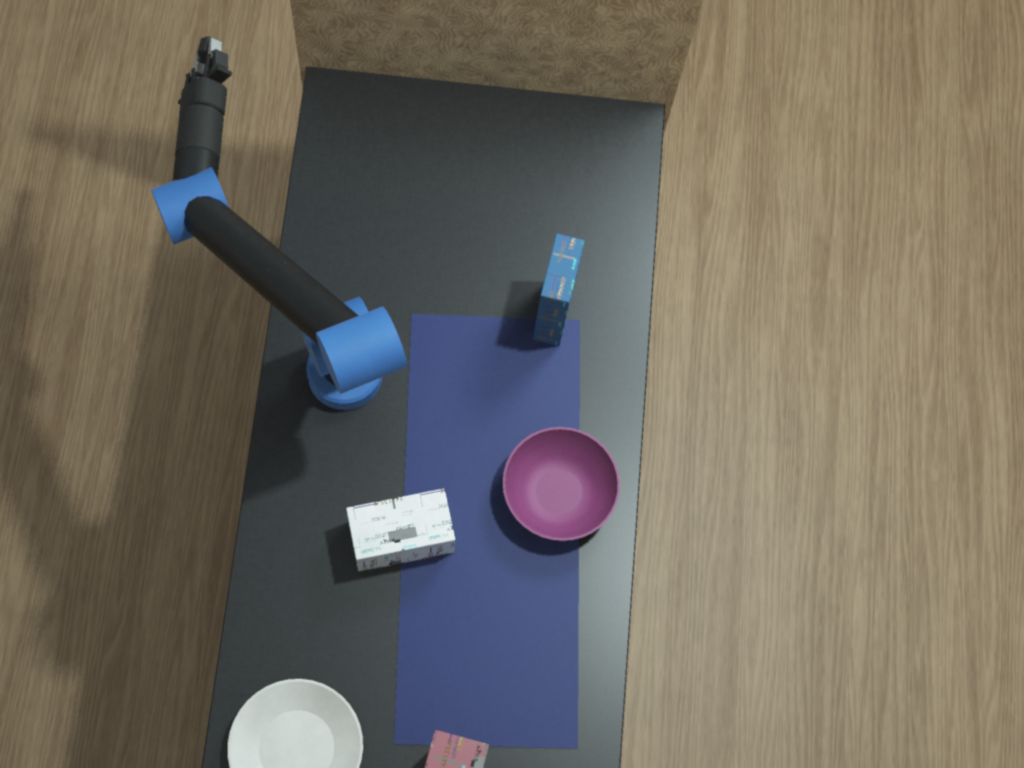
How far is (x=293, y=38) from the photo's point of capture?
310.9cm

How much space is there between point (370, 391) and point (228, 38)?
1190 millimetres

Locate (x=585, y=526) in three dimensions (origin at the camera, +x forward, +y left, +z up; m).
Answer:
(2.139, -0.095, -0.185)

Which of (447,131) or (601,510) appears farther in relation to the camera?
(447,131)

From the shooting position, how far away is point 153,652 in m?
2.724

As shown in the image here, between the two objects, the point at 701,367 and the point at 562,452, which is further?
the point at 701,367

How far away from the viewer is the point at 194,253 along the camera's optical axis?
2.957 metres

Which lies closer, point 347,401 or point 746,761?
point 347,401

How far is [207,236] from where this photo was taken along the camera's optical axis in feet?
6.748

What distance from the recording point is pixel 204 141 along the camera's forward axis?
84.22 inches

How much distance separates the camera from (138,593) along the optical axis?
108.42 inches

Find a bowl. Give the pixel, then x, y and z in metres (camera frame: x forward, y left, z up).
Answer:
(561, 483), at (2.174, -0.065, -0.131)

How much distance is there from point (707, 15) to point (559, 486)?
1.343 meters

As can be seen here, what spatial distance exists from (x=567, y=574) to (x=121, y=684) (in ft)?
3.088

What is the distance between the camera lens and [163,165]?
3010 mm

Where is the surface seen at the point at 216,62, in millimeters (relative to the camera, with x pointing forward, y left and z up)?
(2176, 389, 424)

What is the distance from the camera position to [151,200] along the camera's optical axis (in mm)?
2986

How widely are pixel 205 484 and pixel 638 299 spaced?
0.934 meters
